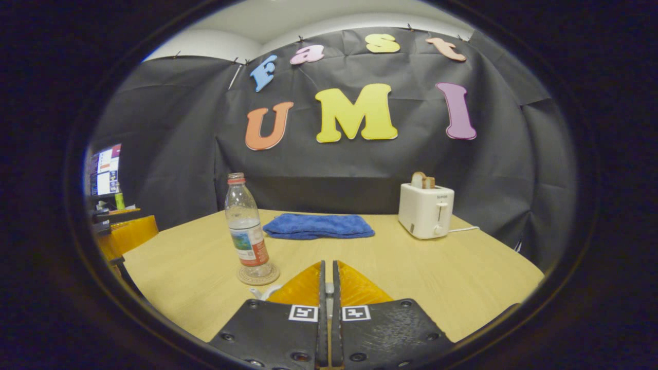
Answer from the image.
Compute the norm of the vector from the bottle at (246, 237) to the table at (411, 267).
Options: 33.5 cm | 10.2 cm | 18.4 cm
33.5 cm
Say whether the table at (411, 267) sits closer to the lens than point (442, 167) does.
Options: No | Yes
Yes
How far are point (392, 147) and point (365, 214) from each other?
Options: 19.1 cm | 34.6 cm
34.6 cm
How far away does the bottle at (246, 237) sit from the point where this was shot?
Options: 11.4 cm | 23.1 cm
23.1 cm
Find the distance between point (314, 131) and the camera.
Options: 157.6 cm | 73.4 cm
73.4 cm
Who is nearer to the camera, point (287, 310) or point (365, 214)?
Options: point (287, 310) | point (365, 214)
point (287, 310)
